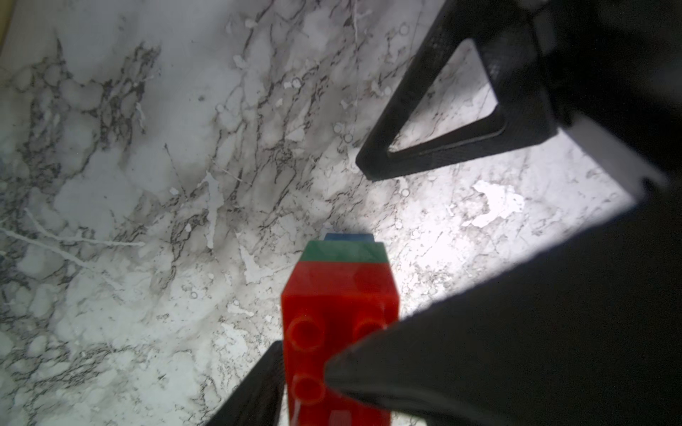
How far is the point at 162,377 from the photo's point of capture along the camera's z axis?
0.187m

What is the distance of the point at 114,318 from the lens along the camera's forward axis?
0.568 feet

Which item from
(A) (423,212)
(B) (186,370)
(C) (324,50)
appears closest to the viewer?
(C) (324,50)

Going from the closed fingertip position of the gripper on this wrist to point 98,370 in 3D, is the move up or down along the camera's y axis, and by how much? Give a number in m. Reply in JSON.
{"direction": "down", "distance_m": 0.061}

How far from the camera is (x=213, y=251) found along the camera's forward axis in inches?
6.22

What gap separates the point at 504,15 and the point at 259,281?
17.2cm

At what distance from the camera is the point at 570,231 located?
0.151m

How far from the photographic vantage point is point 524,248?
15.4cm

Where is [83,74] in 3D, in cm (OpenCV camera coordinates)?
(-14.5, -7.4, 13.1)

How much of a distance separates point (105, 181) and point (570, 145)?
0.912 feet

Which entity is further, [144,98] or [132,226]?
[132,226]

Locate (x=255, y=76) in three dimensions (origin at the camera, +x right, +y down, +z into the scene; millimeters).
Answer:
(-51, -72, 130)

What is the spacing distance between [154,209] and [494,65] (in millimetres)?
190

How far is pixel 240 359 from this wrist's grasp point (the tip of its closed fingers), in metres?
0.130

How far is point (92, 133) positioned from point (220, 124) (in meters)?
0.076

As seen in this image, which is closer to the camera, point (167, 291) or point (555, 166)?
point (555, 166)

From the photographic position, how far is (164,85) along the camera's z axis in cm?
13.2

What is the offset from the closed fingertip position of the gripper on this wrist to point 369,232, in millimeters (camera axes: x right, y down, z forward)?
(13, -42, 58)

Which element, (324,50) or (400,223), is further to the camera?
(400,223)

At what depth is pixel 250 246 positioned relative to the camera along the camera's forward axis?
0.514 ft

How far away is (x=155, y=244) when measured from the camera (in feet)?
0.516

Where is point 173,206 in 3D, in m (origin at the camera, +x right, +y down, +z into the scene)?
(-0.111, -0.007, 0.150)

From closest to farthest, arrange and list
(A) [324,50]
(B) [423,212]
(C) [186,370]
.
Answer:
(A) [324,50], (B) [423,212], (C) [186,370]

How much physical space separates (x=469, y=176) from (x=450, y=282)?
0.218 ft

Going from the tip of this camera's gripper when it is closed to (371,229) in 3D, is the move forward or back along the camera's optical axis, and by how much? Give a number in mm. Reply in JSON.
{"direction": "forward", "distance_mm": 57}

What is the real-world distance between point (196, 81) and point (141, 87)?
0.031m

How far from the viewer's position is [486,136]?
0.296ft
